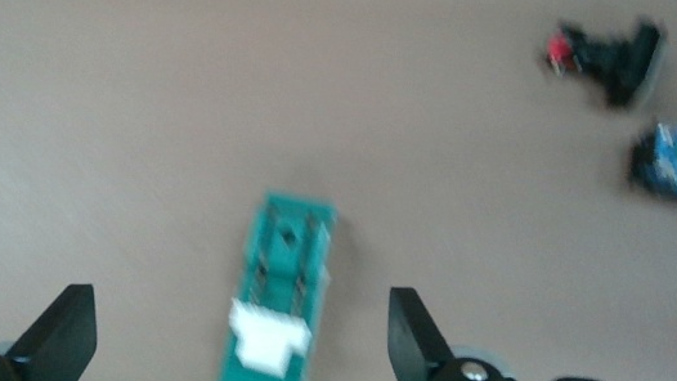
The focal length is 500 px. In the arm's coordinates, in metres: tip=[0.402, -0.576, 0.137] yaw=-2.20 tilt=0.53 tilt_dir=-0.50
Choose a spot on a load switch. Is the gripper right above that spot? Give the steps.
Load switch: pixel (282, 288)
Going straight down, the gripper lands at: (268, 329)
Offset right in the image ≈ 0.007 m
Offset up in the image ≈ 0.020 m
Image right, in the arm's axes = (cos(yaw), sin(yaw)) = (cos(-2.20), sin(-2.20)) = (-0.589, -0.808)
Image up, in the arm's axes = (-sin(yaw), cos(yaw)) = (0.808, -0.589)
Move = offset right * image right + offset up * image up = 0.007 * (-0.589, -0.808) + 0.020 * (0.808, -0.589) = (0.012, -0.017) m
Target = tip + move = (0.402, -0.576) + (0.012, -0.017) = (0.414, -0.593) m
Distance to move = sqrt(0.012^2 + (-0.017)^2) = 0.021 m
Lined up (within 0.02 m)? 0.021 >= 0.02, so no
